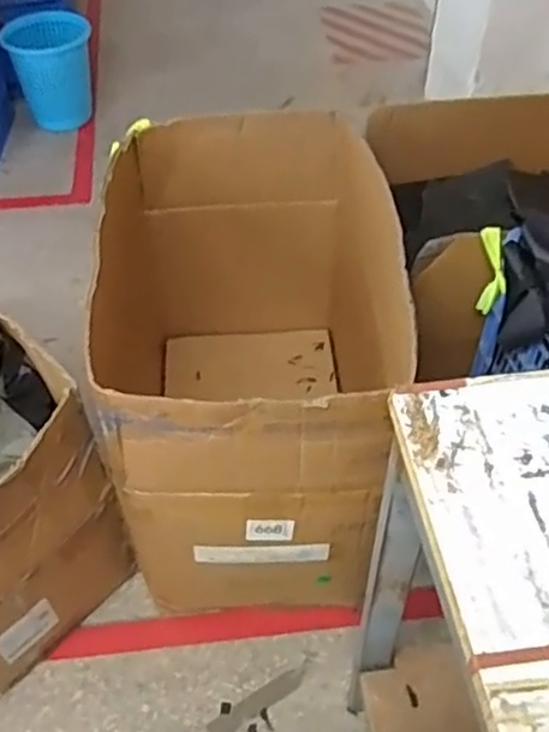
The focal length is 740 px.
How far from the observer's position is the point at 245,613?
1283 mm

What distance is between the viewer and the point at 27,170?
2.233 metres

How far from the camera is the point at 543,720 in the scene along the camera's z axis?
0.504 meters

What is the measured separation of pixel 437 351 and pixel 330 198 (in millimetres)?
430

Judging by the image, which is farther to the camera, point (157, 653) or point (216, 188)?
point (216, 188)

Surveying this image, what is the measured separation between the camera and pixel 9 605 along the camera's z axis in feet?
3.437

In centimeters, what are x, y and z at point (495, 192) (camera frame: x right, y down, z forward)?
(43.7, -34.1, 151.2)

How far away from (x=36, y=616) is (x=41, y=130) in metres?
1.649

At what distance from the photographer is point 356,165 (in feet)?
4.610

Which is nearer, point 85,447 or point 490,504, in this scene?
point 490,504

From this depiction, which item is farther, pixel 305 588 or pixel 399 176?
pixel 399 176

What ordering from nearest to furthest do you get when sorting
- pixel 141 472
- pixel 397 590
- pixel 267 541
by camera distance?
pixel 397 590 < pixel 141 472 < pixel 267 541

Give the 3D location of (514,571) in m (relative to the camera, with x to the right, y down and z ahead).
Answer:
(0.188, 0.162, 0.583)

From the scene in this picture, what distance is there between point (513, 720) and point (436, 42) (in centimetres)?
214.8

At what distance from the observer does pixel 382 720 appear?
101.9cm

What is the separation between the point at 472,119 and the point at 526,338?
23.62 inches

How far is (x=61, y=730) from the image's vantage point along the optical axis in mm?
1176

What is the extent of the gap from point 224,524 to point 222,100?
1.933m

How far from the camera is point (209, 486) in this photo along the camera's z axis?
103.1 centimetres

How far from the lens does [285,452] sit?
97.8 centimetres

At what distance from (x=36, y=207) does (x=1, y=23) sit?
1.916ft

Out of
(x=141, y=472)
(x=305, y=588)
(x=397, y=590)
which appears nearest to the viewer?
(x=397, y=590)

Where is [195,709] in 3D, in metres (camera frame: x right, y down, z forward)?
(-0.132, 0.571, 1.199)
